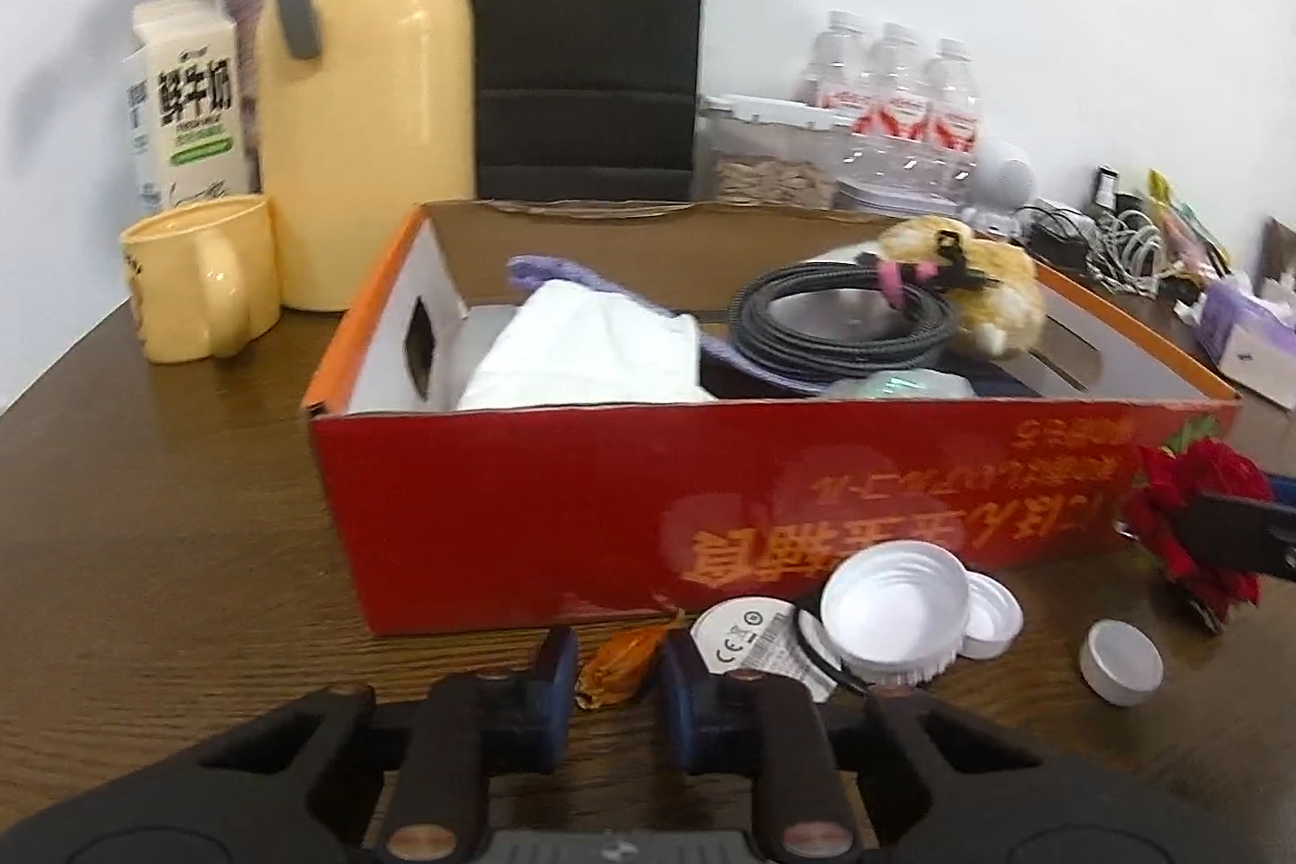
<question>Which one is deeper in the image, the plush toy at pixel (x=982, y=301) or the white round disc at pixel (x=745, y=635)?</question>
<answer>plush toy</answer>
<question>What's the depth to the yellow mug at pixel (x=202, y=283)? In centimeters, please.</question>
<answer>27.3</answer>
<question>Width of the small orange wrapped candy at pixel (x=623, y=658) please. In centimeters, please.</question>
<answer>1.4</answer>
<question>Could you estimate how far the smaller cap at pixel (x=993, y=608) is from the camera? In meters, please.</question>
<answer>0.179</answer>
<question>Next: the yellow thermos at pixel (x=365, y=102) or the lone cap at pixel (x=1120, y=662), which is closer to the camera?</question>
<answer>lone cap</answer>
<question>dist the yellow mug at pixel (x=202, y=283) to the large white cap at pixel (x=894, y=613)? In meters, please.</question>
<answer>0.324</answer>
